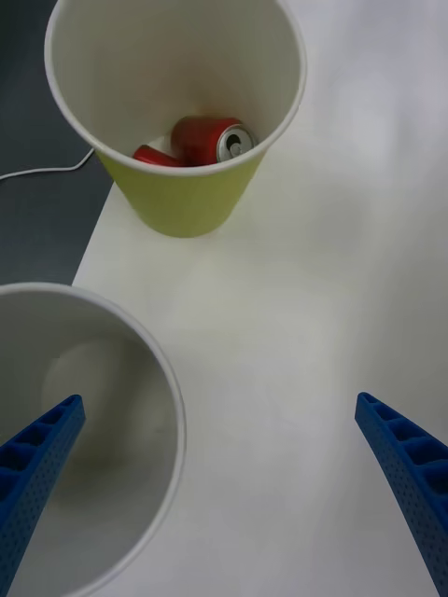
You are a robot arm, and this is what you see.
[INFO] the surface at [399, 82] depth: 590 millimeters
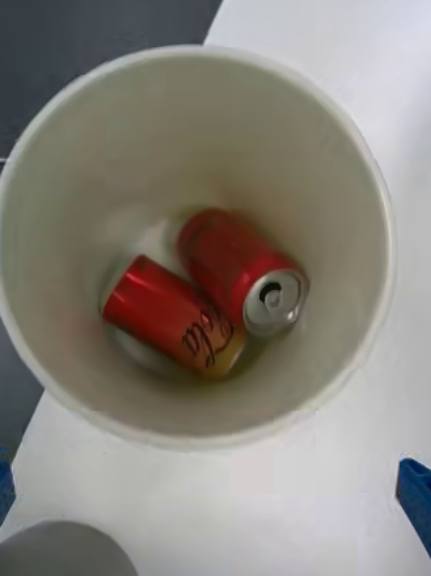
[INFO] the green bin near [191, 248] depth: 445 millimeters
